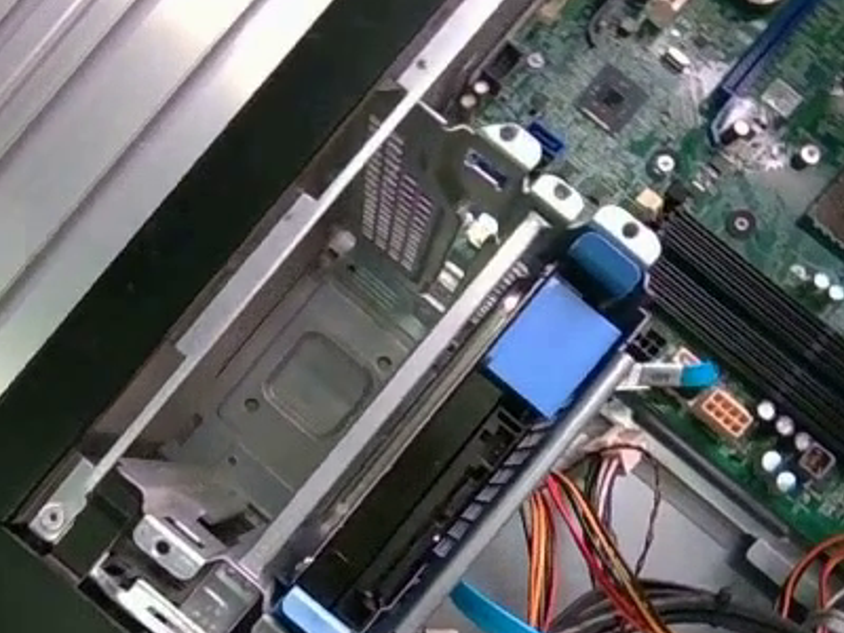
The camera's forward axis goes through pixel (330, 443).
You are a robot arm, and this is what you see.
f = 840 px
Relative to the camera, where is the small square chip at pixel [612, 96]? Axes are x right, y down, z forward; units are mm.

(116, -141, 337)

